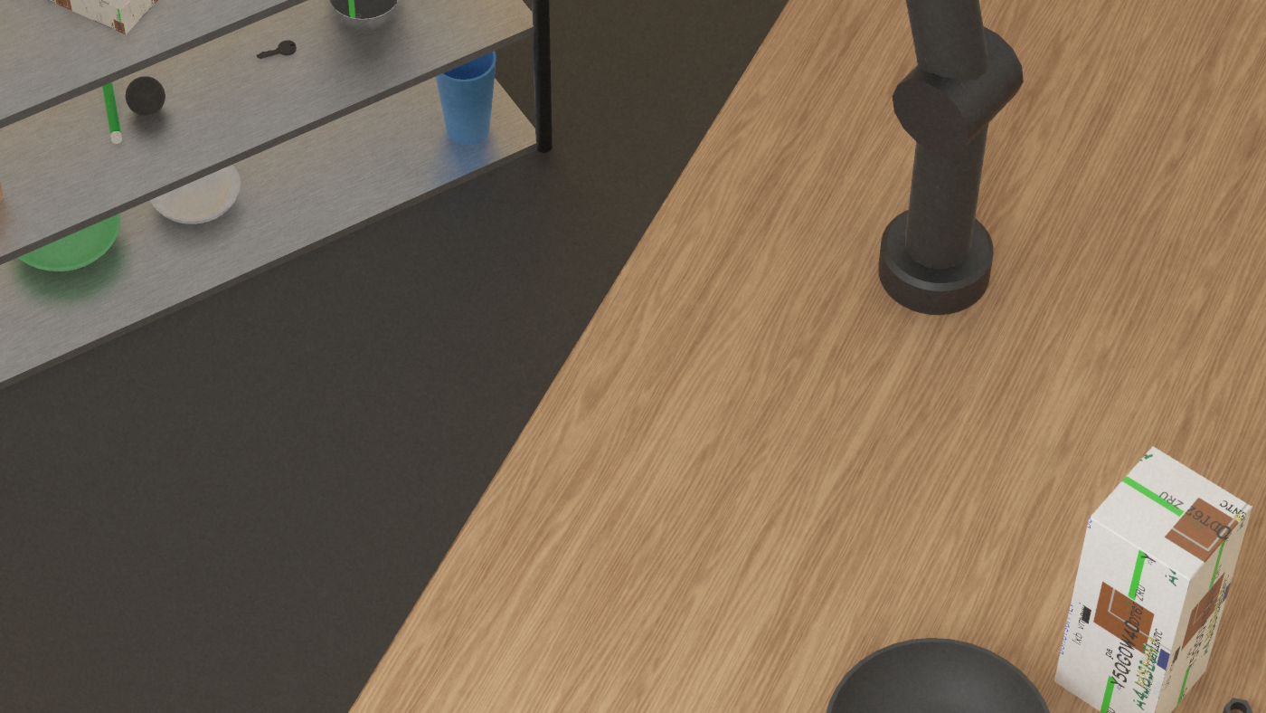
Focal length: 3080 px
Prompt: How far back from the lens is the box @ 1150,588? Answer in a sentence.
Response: From the lens, the box @ 1150,588 is about 1.88 m away.

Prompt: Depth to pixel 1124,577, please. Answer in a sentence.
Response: In camera coordinates, pixel 1124,577 has a depth of 1.89 m.

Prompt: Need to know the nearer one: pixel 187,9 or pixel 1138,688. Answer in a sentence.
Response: Looking at pixel 187,9 and pixel 1138,688, what sits nearer the lens is pixel 1138,688.

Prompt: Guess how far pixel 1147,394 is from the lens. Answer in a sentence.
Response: The distance from the camera to pixel 1147,394 is 2.17 m.

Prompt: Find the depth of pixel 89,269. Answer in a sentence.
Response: The camera depth at pixel 89,269 is 3.21 m.

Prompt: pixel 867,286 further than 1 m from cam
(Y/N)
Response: Y

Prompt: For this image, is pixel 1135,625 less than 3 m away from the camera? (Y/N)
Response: Y

